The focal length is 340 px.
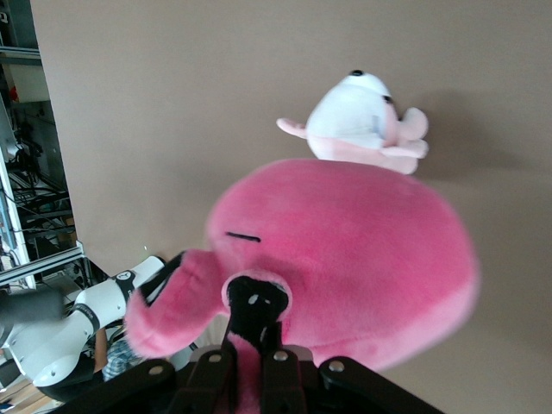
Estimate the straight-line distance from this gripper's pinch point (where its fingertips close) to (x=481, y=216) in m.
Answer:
0.399

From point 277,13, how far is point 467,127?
0.352 m

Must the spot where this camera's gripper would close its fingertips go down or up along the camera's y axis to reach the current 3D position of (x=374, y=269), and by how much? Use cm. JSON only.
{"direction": "up", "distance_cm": 3.3}

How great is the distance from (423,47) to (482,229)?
0.253m

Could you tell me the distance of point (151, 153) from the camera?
0.899 m

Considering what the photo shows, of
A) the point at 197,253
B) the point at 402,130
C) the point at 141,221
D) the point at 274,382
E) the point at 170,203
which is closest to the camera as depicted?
the point at 274,382

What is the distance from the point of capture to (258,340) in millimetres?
121

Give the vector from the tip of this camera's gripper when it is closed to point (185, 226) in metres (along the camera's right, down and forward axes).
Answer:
(-0.235, -0.011, 0.728)

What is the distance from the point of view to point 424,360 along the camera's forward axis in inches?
21.70

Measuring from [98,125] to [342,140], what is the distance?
96.5 centimetres

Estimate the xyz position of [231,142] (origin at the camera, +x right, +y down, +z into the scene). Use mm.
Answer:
(-97, -137, 697)

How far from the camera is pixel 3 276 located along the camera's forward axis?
1255 mm

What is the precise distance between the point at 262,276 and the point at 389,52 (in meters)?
0.434

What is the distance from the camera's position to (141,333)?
0.142 m

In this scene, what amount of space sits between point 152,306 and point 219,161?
611mm

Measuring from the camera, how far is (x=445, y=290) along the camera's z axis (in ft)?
0.479

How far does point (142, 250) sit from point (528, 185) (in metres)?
1.029

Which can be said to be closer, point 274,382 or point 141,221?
point 274,382

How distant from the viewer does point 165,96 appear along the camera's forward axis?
79.7cm

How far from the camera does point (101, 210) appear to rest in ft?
3.999

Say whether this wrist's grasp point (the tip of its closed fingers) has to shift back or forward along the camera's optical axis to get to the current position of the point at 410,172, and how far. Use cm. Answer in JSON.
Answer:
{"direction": "forward", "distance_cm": 31.0}

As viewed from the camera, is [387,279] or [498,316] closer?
[387,279]

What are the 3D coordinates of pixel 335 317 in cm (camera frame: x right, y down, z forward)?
(2.5, 4.8, 14.5)

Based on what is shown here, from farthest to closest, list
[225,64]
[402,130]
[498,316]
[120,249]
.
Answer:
1. [120,249]
2. [225,64]
3. [498,316]
4. [402,130]

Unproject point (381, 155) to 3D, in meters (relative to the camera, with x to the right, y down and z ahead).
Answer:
(0.113, -0.057, 0.363)

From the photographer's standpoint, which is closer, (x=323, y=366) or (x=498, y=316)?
(x=323, y=366)

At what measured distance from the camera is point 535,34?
1.188ft
